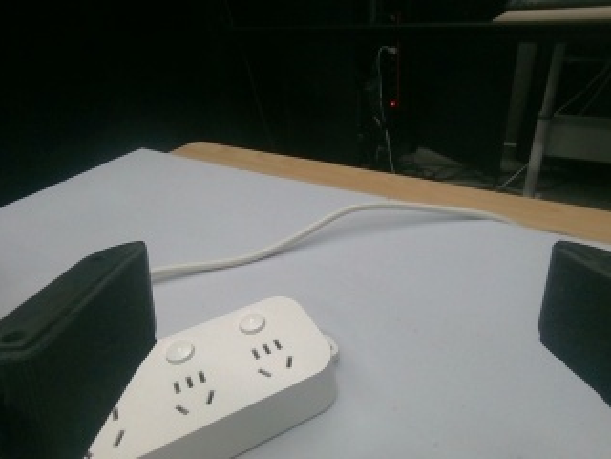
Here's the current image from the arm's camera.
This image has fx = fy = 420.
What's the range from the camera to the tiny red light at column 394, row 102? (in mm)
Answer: 2056
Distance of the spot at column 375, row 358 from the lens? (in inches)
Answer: 9.9
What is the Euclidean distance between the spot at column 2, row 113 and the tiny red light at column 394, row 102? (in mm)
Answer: 1750
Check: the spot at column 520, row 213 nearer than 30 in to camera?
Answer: Yes.
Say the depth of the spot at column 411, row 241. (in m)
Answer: 0.356
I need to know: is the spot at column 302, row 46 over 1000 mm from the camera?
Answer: Yes.
